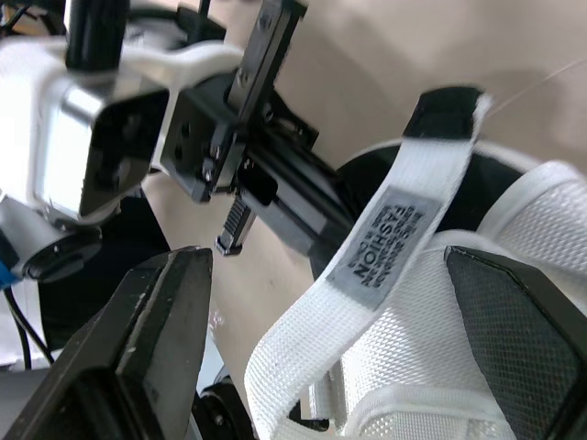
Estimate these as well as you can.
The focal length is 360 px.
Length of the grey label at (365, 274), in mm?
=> Around 35 millimetres long.
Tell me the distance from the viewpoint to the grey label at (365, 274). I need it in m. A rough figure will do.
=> 0.10 metres from the camera.
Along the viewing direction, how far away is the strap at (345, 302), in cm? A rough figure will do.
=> Roughly 10 centimetres.
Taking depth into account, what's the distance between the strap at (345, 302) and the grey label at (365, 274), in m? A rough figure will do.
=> Just about 0.01 metres.
